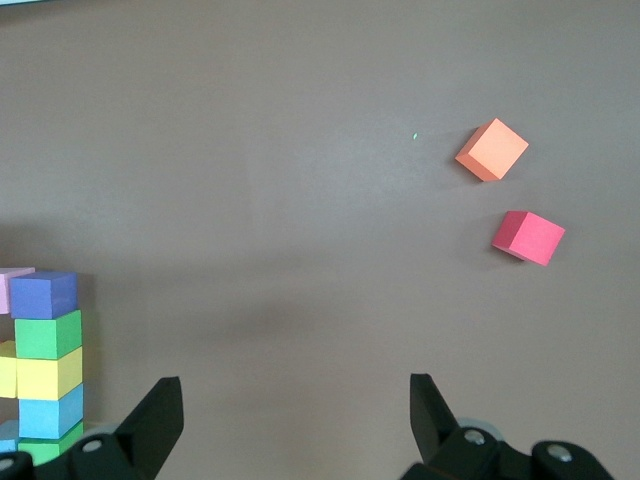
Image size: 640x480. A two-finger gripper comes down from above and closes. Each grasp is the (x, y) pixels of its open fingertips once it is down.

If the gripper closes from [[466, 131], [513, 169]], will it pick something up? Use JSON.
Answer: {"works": true}

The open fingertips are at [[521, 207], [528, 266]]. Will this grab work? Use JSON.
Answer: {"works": true}

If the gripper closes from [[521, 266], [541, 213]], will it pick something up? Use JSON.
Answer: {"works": true}

